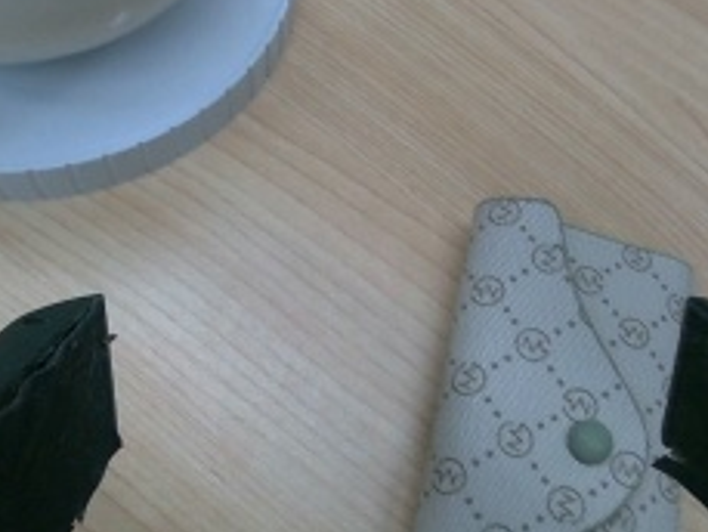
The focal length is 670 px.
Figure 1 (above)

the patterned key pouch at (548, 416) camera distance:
0.160 meters
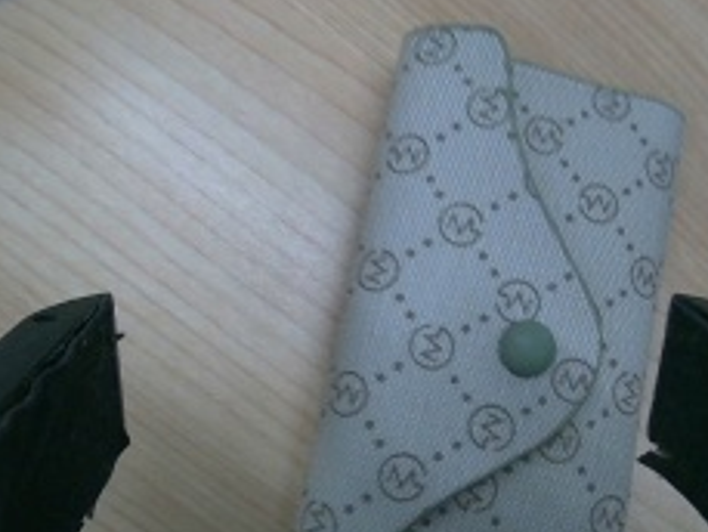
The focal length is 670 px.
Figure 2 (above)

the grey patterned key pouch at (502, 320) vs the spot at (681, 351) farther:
The grey patterned key pouch at (502, 320)
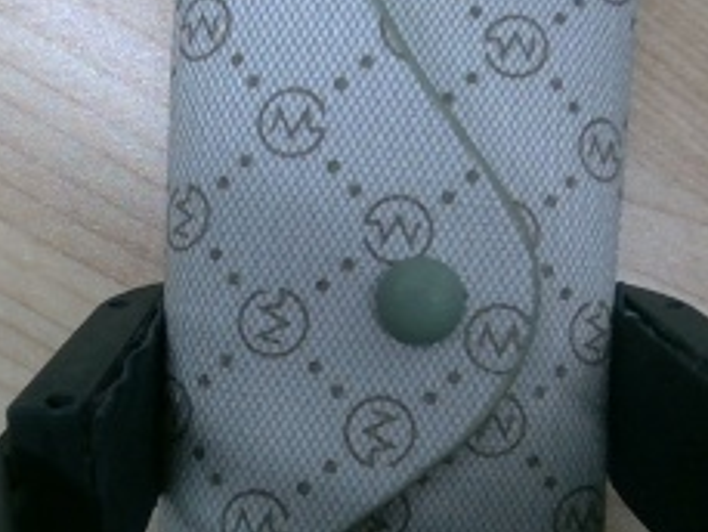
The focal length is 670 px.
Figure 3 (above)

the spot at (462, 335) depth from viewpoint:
0.074 meters
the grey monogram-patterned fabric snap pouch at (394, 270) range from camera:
0.073 meters
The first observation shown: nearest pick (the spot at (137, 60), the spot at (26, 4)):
The spot at (26, 4)
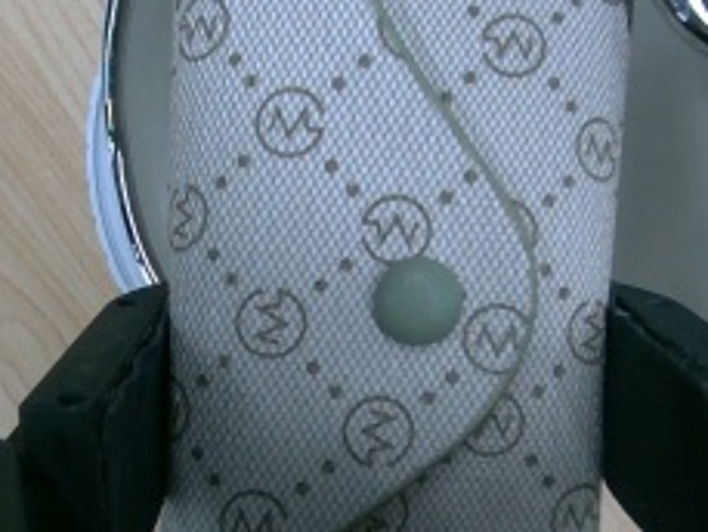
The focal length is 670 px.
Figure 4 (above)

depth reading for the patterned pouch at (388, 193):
0.078 meters
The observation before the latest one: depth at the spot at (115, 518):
0.068 meters
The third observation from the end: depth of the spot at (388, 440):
0.120 meters
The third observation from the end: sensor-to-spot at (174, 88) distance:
0.152 meters
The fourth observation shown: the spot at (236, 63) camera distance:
0.080 meters
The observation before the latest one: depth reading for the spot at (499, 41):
0.076 meters
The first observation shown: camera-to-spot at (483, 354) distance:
0.167 meters
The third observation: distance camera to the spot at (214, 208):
0.075 meters
